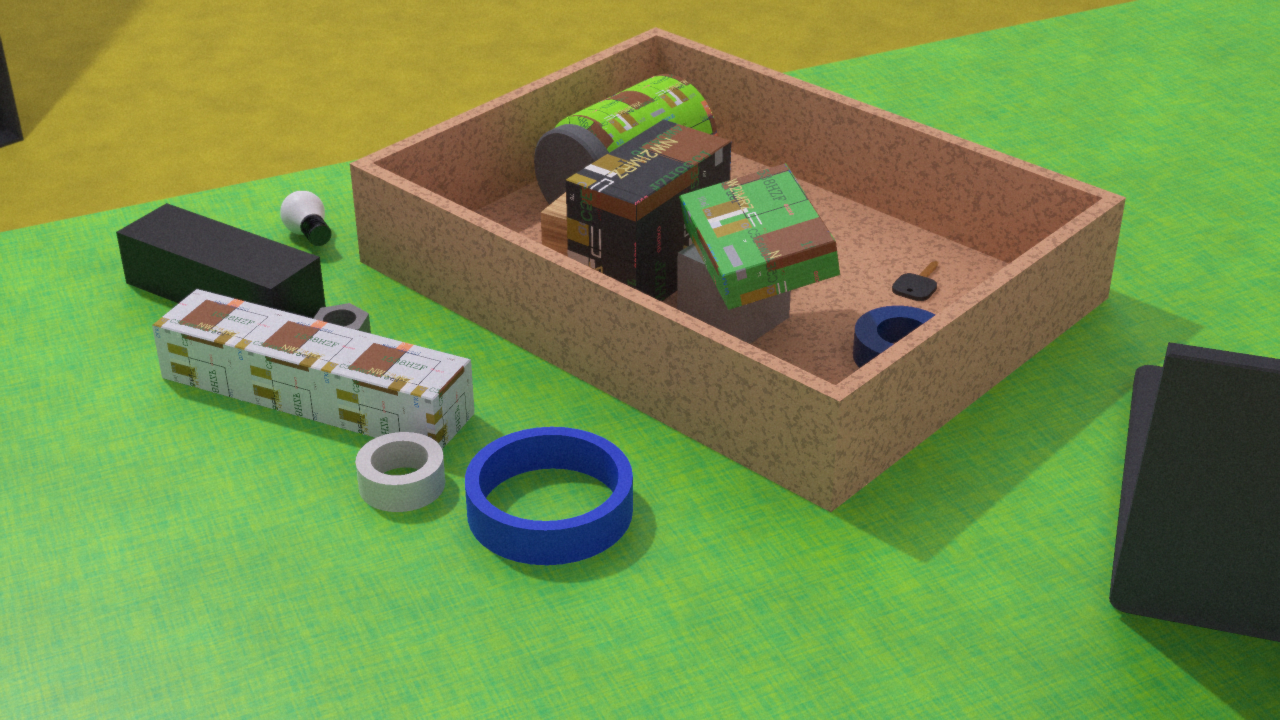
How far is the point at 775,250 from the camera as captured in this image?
102.5 centimetres

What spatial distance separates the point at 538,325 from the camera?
42.00 inches

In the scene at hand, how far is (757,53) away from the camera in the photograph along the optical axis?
115.32 inches

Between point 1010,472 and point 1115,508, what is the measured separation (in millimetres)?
61

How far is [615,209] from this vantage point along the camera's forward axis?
1.073 metres

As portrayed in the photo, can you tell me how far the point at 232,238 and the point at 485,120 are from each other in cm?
19.6

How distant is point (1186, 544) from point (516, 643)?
1.082 ft

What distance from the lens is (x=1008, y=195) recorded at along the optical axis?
1.144 metres

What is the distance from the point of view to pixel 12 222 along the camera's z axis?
2.455m

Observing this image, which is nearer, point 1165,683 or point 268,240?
point 1165,683

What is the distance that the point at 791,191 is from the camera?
106.7 centimetres

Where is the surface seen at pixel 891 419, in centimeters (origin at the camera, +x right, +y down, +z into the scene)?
(14.0, 3.3, 96.5)

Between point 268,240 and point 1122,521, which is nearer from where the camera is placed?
point 1122,521

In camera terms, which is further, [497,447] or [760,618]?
[497,447]

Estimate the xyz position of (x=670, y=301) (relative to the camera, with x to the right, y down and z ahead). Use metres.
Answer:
(0.020, -0.038, 1.129)

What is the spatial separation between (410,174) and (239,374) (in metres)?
0.208

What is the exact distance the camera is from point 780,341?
108.9cm
